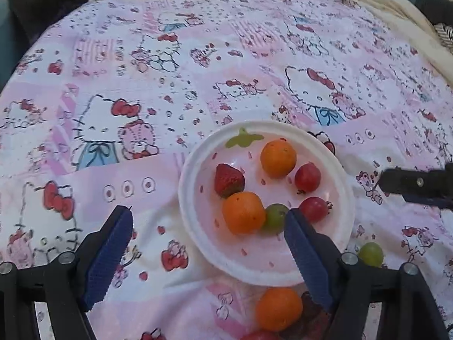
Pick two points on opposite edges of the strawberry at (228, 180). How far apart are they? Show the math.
Real size: about 3.2 cm
Edges: (214, 180), (244, 180)
Size in the image = 244 - 214 = 30 px
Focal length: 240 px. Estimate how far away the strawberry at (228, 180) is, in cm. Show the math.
Depth = focal length * real size / size in the image = 240 * 3.2 / 30 = 25.6 cm
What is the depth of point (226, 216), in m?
0.216
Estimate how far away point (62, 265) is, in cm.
6.3
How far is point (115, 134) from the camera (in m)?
0.270
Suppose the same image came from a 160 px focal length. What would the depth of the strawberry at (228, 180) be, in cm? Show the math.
Depth = focal length * real size / size in the image = 160 * 3.2 / 30 = 17.1 cm
